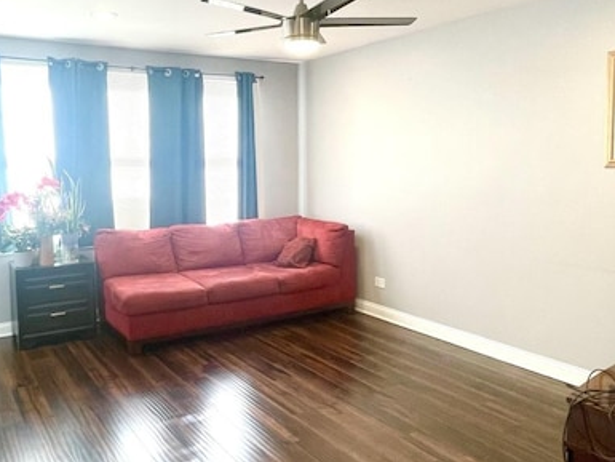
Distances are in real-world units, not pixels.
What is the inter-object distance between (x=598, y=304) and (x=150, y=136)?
379cm

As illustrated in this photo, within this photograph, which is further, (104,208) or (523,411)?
(104,208)

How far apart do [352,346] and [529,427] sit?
152 cm

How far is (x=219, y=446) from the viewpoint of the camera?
2.81 metres

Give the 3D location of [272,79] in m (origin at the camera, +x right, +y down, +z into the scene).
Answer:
(-0.39, -1.62, 5.71)

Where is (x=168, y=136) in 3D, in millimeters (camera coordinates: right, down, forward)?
(-1340, -905, 5038)

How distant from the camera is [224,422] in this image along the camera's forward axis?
3.06m

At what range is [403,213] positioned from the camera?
16.0 ft

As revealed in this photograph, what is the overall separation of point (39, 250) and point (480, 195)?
3.51 meters

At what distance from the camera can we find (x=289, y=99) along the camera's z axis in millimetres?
5857

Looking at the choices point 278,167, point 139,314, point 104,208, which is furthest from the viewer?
point 278,167

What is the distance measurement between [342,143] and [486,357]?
2.39 m

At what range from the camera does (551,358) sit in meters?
3.93

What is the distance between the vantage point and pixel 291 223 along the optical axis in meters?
5.64

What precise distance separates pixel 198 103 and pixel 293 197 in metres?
1.53

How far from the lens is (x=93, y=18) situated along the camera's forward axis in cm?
369

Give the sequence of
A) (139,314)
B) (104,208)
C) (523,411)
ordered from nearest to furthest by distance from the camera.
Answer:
(523,411), (139,314), (104,208)

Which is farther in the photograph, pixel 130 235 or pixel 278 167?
pixel 278 167

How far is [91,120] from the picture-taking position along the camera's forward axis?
15.1 ft

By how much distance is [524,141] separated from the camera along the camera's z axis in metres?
3.95

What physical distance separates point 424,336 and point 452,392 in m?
1.11

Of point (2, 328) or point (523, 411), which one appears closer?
point (523, 411)

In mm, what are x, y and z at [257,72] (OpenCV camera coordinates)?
(-531, -1662, 5594)
